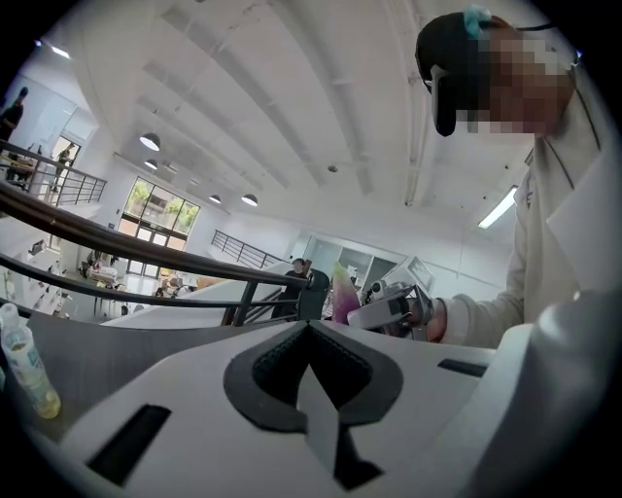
**Question:** Estimate the camera's range to the point at (382, 290). Answer in meters.
**Answer:** Roughly 0.23 m.

**Question:** distance from the point at (428, 198) to the eggplant located at (343, 291) (meters)?
**Answer:** Roughly 3.56 m.

**Question:** how far apart the point at (282, 125) and the point at (249, 238)
Answer in meters.
**Answer:** Roughly 3.80 m.

**Question:** How far back from the lens is the eggplant located at (343, 291) (meters)?
**Answer:** Roughly 0.20 m.

**Question:** Quick one: depth of the point at (428, 198) (meters)?
**Answer:** Roughly 2.49 m.

**Question:** Figure out whether the point at (301, 226) or the point at (249, 238) is nearer the camera.
**Answer:** The point at (301, 226).

